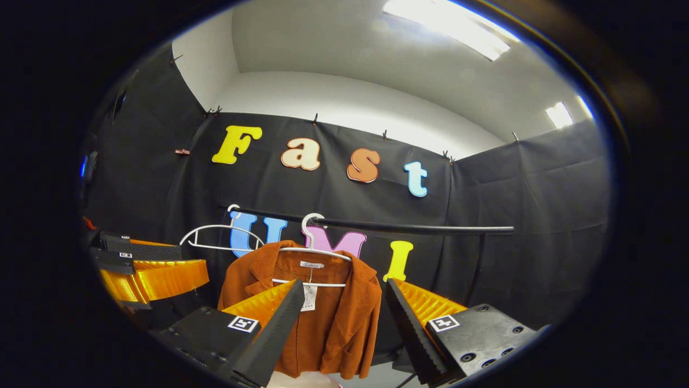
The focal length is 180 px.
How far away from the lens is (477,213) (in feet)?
3.076

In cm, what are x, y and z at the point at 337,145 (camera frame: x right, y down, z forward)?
(-4.3, -33.9, 106.3)

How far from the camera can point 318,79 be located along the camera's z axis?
5.651 feet

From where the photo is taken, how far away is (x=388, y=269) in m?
0.877

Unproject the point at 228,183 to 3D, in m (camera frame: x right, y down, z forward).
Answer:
(-0.623, -0.068, 0.806)

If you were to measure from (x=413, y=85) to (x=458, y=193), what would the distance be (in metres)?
1.809

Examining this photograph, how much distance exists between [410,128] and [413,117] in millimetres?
246

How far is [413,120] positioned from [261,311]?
2185mm

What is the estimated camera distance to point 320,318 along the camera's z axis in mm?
343

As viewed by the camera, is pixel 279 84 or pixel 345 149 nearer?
pixel 345 149

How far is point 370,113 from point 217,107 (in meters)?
1.443

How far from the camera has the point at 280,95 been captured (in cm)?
150.7

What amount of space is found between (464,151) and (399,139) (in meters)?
1.288

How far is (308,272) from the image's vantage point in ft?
1.206

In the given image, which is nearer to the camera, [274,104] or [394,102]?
[274,104]

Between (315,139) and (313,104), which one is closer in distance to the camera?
(315,139)

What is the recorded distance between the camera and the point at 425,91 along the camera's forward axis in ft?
6.217

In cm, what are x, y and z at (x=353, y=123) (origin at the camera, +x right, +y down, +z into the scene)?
(6.6, -57.8, 119.1)

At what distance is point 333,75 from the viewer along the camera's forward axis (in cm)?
181.4

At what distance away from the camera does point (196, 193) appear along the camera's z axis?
0.732 metres

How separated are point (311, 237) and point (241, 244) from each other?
0.579 m

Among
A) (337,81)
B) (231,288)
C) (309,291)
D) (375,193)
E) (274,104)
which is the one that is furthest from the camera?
(337,81)

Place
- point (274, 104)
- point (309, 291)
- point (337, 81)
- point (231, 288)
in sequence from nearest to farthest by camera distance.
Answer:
point (231, 288) < point (309, 291) < point (274, 104) < point (337, 81)
